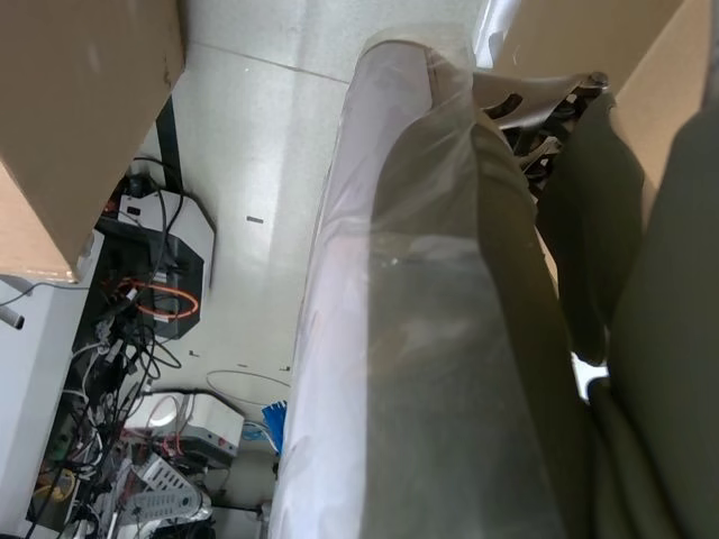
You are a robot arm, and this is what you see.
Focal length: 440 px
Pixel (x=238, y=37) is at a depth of 67.5 cm.
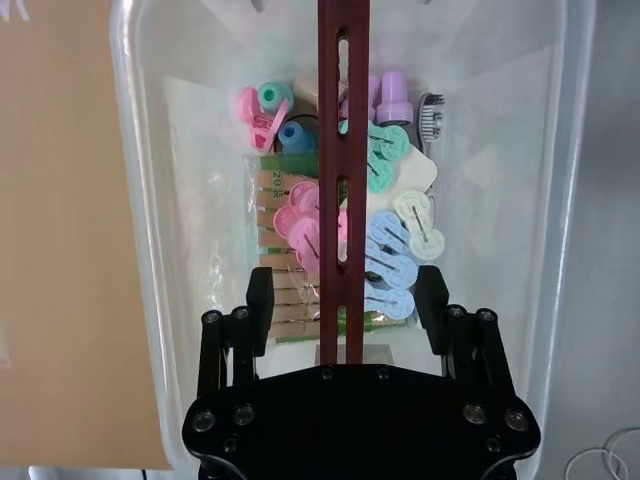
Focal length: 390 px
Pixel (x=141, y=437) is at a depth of 44.8 cm.
